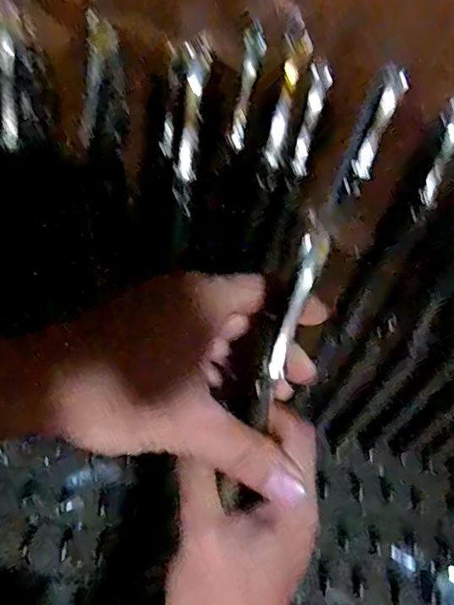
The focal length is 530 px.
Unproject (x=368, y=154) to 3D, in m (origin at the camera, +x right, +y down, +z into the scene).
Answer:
(0.088, -0.092, 0.330)

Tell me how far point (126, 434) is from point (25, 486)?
1.699 feet

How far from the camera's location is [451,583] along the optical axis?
2.148 ft

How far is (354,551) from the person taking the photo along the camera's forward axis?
67.4 centimetres

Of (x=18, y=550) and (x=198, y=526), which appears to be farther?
(x=18, y=550)

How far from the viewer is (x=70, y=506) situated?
656 millimetres

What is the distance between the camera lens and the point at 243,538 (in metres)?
0.27

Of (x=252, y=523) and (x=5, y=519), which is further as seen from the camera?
(x=5, y=519)

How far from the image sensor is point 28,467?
2.185 ft

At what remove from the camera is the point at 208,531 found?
0.870ft

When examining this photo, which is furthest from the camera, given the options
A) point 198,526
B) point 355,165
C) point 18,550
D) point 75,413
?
point 18,550

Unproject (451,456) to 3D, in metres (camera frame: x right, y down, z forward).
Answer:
(0.300, 0.205, 0.701)

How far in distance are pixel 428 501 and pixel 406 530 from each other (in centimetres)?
4.7

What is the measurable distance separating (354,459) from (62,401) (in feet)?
1.89

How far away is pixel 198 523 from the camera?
266 millimetres

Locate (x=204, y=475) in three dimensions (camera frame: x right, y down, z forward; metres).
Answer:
(-0.012, 0.091, 0.276)

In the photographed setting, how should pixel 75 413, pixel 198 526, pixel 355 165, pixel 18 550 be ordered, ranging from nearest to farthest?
pixel 75 413 < pixel 198 526 < pixel 355 165 < pixel 18 550

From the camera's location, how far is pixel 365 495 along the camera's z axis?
2.288 ft

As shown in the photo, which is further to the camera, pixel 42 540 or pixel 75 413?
pixel 42 540

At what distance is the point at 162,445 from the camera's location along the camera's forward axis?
8.70 inches

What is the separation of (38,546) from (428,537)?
487 millimetres

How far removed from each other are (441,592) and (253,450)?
0.58 m

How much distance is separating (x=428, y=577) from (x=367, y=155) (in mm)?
573
